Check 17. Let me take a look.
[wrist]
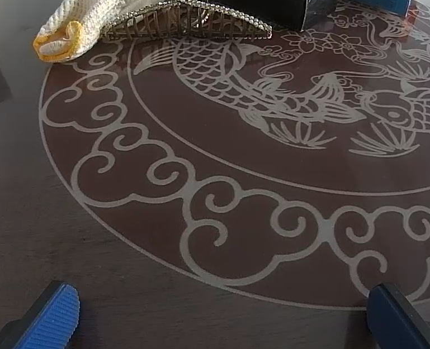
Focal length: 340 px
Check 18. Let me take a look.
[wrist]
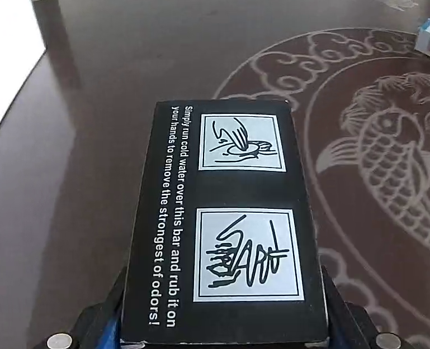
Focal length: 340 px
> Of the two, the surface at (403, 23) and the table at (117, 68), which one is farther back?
surface at (403, 23)
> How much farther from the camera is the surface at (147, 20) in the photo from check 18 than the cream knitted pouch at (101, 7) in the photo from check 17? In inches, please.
3.7
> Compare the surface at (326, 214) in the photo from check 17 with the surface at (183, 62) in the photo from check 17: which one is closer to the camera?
surface at (326, 214) in the photo from check 17
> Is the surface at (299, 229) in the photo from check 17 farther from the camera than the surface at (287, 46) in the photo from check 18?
no
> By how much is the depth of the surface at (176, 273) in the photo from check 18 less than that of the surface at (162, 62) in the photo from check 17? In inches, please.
4.0
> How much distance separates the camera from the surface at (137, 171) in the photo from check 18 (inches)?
6.5
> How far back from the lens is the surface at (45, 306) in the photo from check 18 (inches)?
4.7
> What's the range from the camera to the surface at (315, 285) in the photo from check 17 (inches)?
4.4
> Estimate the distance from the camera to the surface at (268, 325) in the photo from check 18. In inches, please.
3.2
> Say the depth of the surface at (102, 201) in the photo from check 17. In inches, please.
5.4
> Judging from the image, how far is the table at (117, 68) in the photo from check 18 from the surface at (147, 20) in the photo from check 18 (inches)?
3.3
